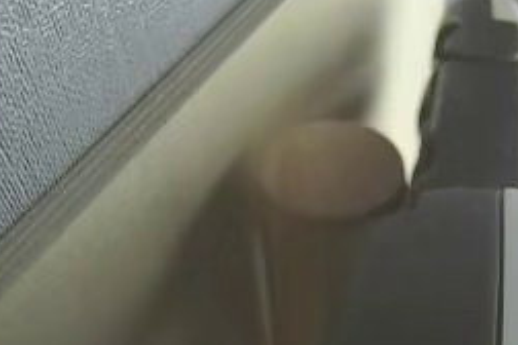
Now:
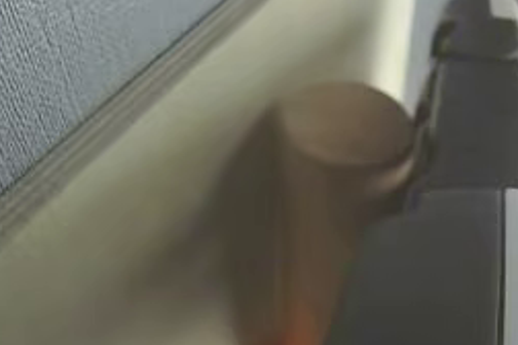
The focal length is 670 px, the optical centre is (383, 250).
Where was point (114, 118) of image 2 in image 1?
[228, 30]
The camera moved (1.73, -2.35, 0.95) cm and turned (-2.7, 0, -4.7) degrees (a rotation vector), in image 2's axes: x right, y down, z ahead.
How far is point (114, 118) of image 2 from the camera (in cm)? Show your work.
Match in image 1: (228, 30)
Lens distortion: small
Without the rotation = (228, 30) rotated by (2.7, 0, 4.7) degrees = (245, -18)
Disparity in y = -18 − 118 = -136 px
Pixels from centre = -18 − 250 = -268 px
Depth = (focal length × move down − pixels from centre × move ahead) ÷ disparity = (670 × (-2.35) − (-268) × 0.95) ÷ (-136) = (-1574.5 − (-254.6)) ÷ (-136) = -1319.9 ÷ (-136) = 9.7 cm
